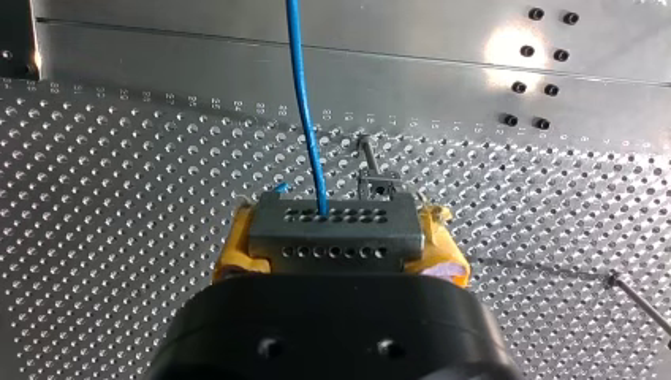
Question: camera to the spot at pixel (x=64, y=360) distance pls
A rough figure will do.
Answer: Approx. 53 centimetres

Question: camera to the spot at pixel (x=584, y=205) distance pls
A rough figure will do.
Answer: Approx. 49 centimetres

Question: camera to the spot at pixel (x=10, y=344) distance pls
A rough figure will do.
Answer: Approx. 52 centimetres

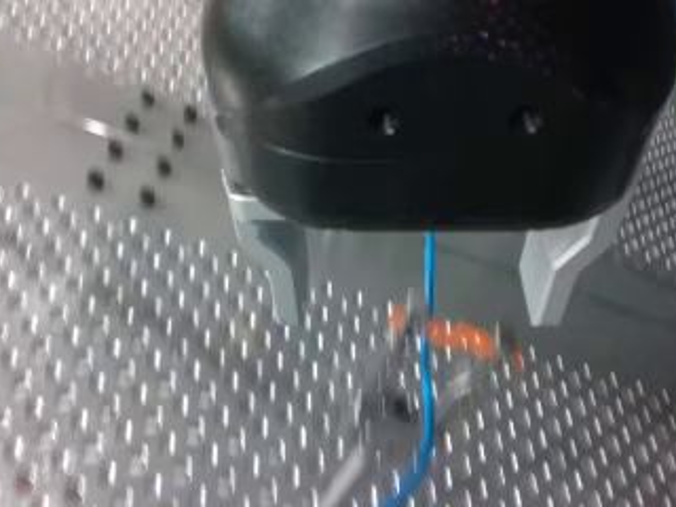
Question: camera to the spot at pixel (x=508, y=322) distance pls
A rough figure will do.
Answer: Approx. 42 centimetres

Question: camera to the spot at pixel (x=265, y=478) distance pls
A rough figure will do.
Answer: Approx. 30 centimetres

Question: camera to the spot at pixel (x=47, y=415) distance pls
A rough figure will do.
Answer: Approx. 29 centimetres

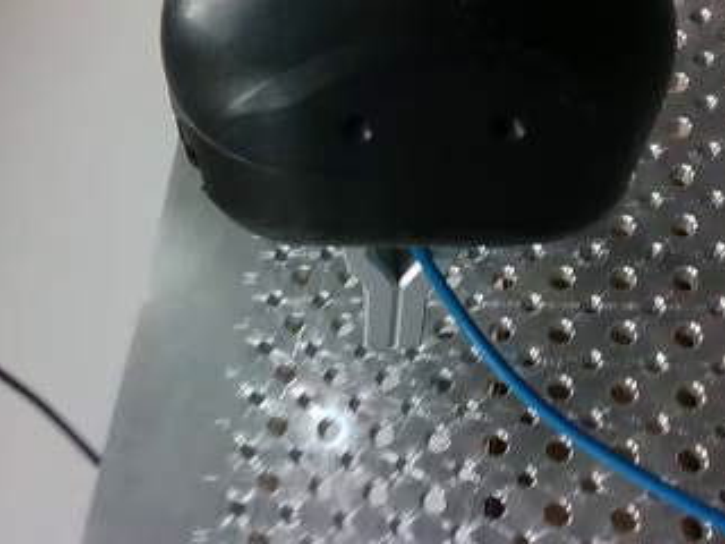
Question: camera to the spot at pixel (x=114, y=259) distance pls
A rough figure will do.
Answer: Approx. 31 centimetres

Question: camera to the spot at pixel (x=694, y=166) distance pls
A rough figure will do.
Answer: Approx. 26 centimetres

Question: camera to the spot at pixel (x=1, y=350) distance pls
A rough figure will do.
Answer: Approx. 31 centimetres

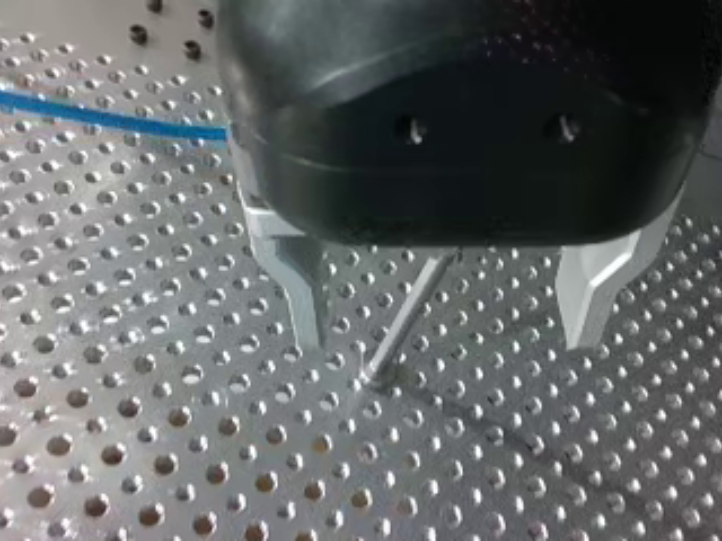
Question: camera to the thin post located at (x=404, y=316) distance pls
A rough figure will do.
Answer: Approx. 27 centimetres

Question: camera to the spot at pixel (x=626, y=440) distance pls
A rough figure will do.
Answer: Approx. 33 centimetres

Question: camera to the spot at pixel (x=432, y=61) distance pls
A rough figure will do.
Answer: Approx. 7 centimetres

